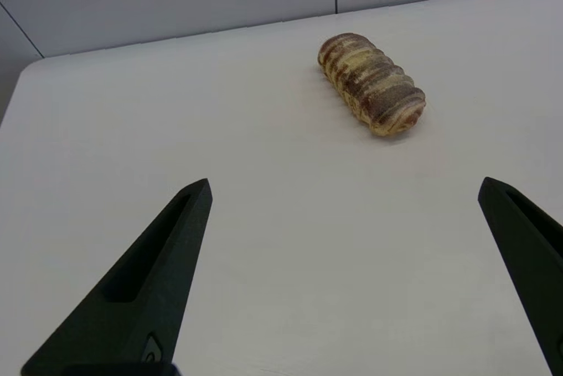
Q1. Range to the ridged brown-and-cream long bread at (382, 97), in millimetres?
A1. 358 mm

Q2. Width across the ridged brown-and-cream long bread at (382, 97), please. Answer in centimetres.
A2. 6.3 cm

